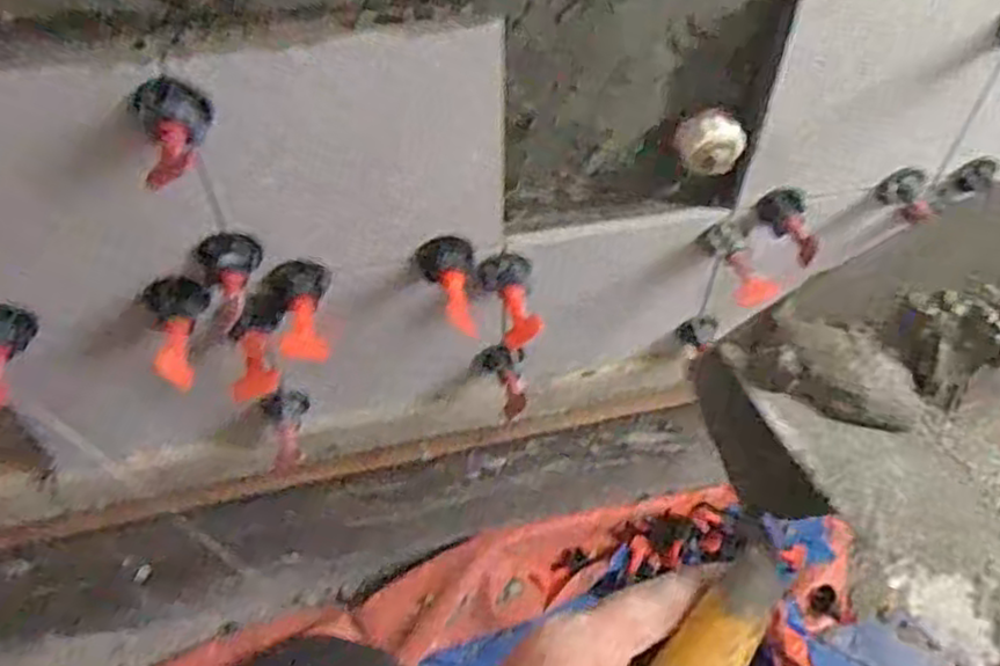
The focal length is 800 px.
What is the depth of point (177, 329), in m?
0.41
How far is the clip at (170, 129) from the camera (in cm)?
34.1
